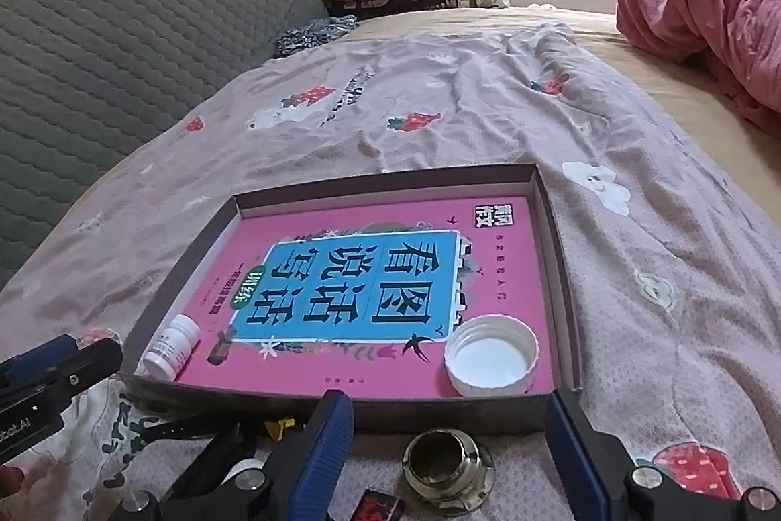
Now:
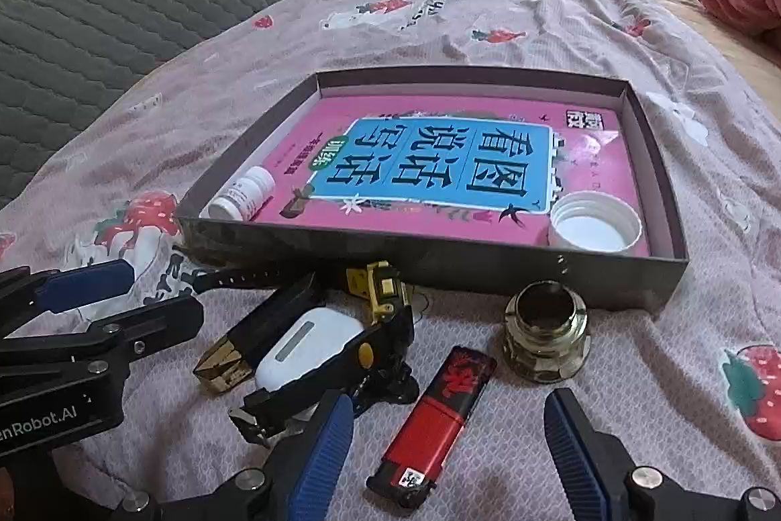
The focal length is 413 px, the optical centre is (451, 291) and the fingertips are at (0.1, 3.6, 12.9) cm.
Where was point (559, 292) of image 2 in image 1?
[448, 440]
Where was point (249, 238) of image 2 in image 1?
[183, 390]
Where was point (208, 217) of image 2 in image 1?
[142, 373]
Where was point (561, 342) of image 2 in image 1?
[455, 486]
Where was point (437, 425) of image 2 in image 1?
out of view
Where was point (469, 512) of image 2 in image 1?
out of view
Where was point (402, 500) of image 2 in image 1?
out of view
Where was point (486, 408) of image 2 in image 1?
out of view
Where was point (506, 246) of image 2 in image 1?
[397, 401]
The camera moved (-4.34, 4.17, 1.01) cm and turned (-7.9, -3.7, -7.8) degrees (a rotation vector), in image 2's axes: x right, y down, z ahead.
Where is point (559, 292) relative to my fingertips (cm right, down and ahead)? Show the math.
Match in image 1: (448, 440)
Lens distortion: small
With the camera's turn undone = (448, 440) rotated by (7.9, 3.7, 7.8) degrees = (459, 379)
Parallax in x = 459 - 559 = -100 px
Pixels from centre = 459 - 451 = 8 px
Depth = (focal length · move right - pixels from centre · move ahead) / parallax = (413 · (-4.34) - 8 · 1.01) / (-100) = (-1792.42 - 8.08) / (-100) = -1800.5 / (-100) = 18.0 cm
Right of the camera = (x - centre x) · depth / focal length = (559 - 451) · 18.0 / 413 = 4.7 cm
Down from the camera = (y - centre y) · depth / focal length = (292 - 291) · 18.0 / 413 = 0.0 cm
From the fingertips = (right, down, depth) - fingertips = (4.7, 0.0, 18.0) - (0.1, 3.6, 12.9) = (4.6, -3.6, 5.1) cm
Between the fingers? no
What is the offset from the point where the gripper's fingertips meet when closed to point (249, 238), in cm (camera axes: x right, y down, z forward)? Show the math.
Match in image 1: (183, 390)
Lens distortion: too large to triangulate
Depth by eye ≈ 21.3 cm
Right of the camera ≈ -11.5 cm
Down from the camera ≈ -3.0 cm
From the fingertips = (right, down, depth) - fingertips = (-11.5, -3.0, 21.3) - (0.1, 3.6, 12.9) = (-11.6, -6.6, 8.4) cm
Between the fingers? no
